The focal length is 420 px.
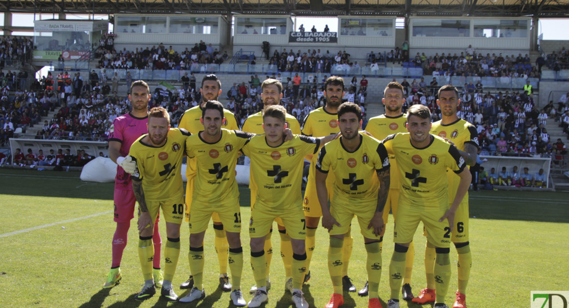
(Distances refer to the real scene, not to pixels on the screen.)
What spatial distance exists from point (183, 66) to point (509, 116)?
71.6 feet

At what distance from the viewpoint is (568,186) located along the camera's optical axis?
1959cm

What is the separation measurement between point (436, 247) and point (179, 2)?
35.2 m

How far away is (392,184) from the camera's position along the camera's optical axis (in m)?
5.55

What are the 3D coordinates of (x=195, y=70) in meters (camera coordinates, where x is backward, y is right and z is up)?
(-30.68, -6.43, 6.01)

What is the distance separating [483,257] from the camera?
703cm

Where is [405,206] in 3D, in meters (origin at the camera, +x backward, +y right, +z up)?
(-4.90, 1.40, -0.61)

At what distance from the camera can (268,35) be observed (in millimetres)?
34801

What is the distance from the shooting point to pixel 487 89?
2605cm

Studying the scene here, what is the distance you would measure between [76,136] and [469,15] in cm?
3124

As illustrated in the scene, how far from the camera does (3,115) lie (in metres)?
26.9

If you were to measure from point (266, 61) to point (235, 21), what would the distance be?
15.8 feet

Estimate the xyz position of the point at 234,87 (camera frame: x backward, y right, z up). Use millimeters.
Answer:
(-28533, -3347, 4456)

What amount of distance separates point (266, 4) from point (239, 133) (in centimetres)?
3380

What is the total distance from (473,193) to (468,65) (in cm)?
1491

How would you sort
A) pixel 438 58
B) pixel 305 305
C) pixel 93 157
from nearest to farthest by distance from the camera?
pixel 305 305 < pixel 93 157 < pixel 438 58

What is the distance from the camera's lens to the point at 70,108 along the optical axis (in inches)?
1075

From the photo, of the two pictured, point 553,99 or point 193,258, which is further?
point 553,99

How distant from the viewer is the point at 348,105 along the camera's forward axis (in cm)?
482

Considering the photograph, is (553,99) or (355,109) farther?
(553,99)

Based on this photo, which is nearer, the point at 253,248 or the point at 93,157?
the point at 253,248

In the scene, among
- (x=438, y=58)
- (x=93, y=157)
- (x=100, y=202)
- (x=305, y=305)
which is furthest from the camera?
(x=438, y=58)

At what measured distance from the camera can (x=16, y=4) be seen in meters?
39.4
